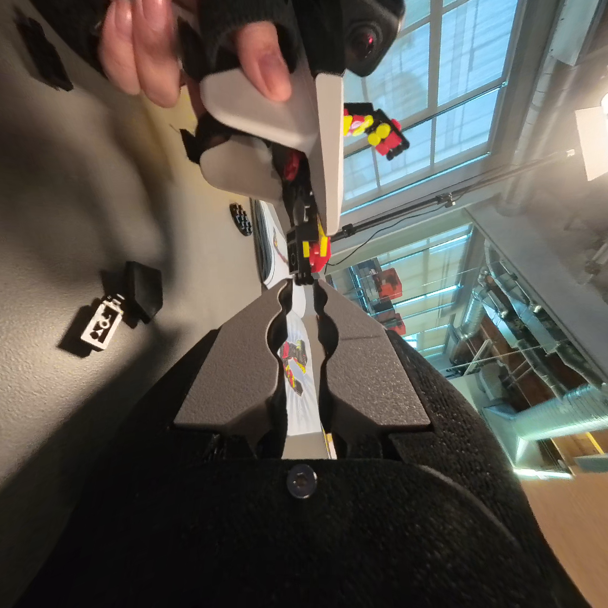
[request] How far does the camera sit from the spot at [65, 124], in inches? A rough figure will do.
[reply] approx. 4 in
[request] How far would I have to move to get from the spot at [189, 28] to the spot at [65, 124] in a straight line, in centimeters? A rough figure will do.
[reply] approx. 6 cm
